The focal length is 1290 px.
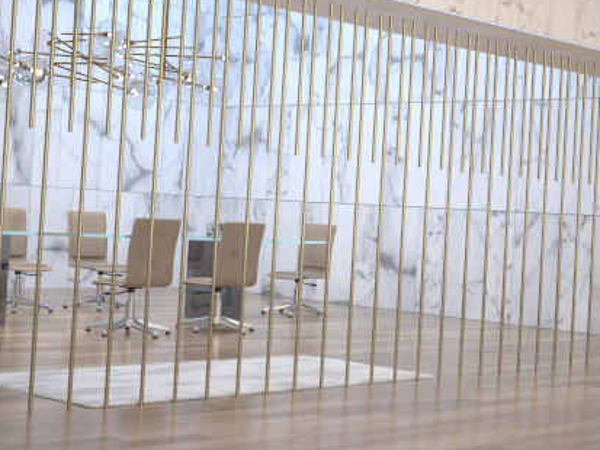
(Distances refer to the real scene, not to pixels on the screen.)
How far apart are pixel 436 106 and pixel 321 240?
2714mm

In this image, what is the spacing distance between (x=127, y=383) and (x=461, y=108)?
7.96 meters

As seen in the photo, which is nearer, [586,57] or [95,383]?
[95,383]

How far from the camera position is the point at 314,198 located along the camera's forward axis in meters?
16.5

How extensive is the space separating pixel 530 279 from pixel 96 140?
229 inches

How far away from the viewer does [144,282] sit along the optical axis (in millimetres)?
10810

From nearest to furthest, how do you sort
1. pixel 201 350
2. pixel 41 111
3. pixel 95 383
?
pixel 95 383 < pixel 201 350 < pixel 41 111

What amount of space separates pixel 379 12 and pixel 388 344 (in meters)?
3.60

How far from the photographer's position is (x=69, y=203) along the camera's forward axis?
16072 millimetres

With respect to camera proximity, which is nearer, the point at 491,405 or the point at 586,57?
the point at 491,405

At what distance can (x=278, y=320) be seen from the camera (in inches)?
520

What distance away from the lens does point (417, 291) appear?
50.0 ft

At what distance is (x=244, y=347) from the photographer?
10421 mm

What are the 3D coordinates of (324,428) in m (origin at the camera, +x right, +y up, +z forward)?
(0.13, -1.06, 6.71)

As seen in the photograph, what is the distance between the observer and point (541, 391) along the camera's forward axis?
8.69m

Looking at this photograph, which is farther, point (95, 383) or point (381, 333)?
point (381, 333)

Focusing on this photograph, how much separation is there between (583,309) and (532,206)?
50.6 inches

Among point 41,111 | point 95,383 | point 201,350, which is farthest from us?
point 41,111

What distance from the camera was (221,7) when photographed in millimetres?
17700

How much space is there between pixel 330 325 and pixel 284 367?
387 cm

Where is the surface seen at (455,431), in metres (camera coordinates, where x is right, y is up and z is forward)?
(0.82, -1.09, 6.84)

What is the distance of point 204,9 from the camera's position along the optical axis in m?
17.5

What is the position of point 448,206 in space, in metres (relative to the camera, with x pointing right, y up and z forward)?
(1.04, 0.13, 9.03)
